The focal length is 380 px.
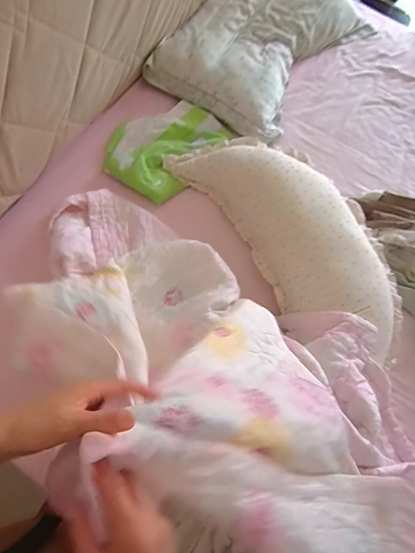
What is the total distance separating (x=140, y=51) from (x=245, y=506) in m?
1.17

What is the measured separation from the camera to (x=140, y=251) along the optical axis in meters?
0.90

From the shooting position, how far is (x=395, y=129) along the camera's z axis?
1213mm

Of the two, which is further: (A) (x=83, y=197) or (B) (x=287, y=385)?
(A) (x=83, y=197)

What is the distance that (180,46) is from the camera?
116.8 centimetres

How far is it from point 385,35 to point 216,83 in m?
0.65

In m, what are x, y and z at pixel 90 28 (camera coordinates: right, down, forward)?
(-0.278, -0.583, 0.928)

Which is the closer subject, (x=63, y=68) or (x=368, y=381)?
(x=368, y=381)

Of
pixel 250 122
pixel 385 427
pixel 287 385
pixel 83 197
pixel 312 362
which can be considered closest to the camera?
pixel 287 385

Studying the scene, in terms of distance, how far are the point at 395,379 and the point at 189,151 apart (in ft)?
2.59

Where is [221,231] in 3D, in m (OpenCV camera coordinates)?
(0.035, -0.116, 1.022)

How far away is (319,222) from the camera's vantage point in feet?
2.93

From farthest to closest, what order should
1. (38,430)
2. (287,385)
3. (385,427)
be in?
(385,427) → (287,385) → (38,430)

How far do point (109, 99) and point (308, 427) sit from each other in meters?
1.03

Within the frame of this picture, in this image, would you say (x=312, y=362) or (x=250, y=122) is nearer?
(x=312, y=362)

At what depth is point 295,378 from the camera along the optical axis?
63.5cm

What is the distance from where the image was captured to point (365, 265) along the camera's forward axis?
86.7 centimetres

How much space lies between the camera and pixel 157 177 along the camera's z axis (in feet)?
3.42

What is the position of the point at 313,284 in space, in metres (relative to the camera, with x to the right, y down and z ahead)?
(0.230, 0.019, 0.852)

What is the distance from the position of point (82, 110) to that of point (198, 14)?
0.51m

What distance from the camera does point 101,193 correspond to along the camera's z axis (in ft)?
3.31

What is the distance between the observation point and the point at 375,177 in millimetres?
1135

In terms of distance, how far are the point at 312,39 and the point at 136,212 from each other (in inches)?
31.94
